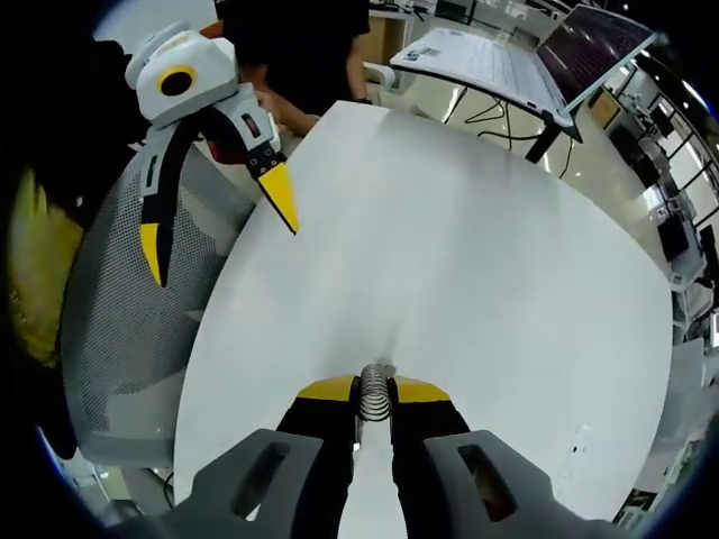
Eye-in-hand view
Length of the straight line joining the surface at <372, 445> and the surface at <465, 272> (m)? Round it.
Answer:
about 0.23 meters
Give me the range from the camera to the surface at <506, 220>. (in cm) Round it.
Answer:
about 30 centimeters
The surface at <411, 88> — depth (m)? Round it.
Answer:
about 1.62 meters
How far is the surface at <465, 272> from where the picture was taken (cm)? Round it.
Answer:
about 27 centimeters
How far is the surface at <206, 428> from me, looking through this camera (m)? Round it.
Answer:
about 0.20 meters
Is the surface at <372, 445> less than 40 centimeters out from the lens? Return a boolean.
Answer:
true
